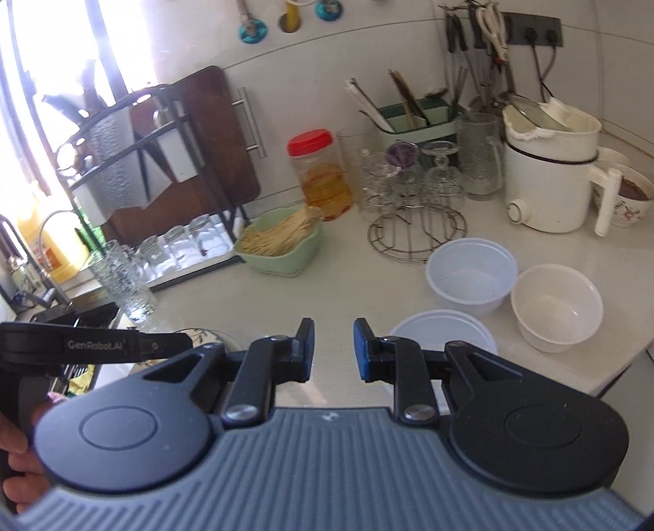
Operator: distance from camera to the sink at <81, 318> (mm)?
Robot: 620mm
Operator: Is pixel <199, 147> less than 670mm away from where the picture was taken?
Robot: yes
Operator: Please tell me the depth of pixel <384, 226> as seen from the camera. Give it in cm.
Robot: 53.8cm
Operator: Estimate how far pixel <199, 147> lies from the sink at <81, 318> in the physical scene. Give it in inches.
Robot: 24.0in
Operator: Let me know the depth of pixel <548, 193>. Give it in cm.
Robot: 36.3cm
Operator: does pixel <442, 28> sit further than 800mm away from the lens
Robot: no
